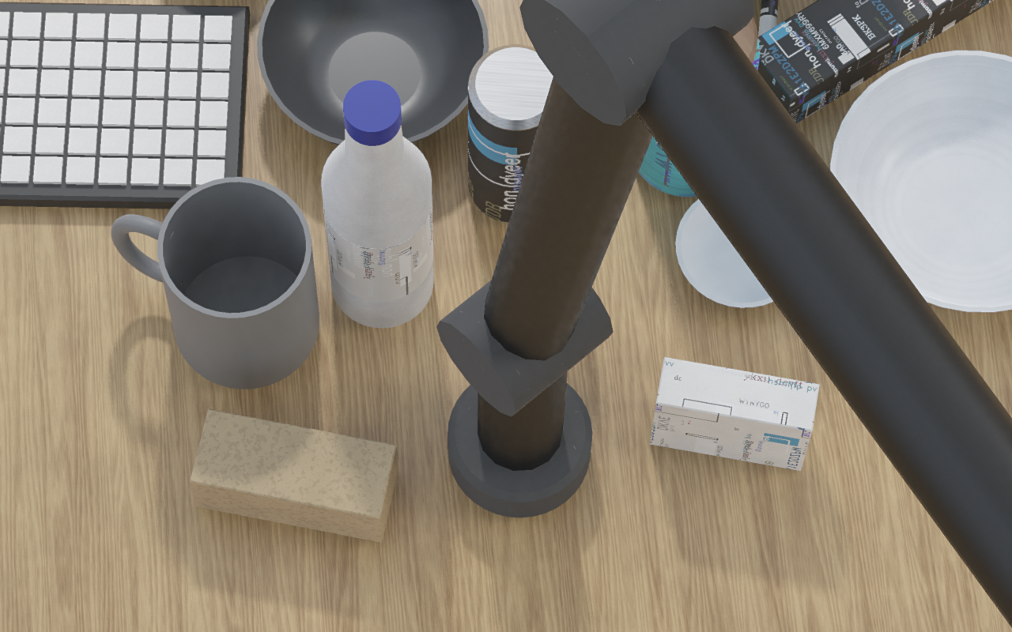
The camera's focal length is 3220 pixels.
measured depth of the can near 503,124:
177 centimetres
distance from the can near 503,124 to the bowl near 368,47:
19 centimetres
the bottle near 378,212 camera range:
173 centimetres
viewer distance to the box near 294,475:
179 centimetres
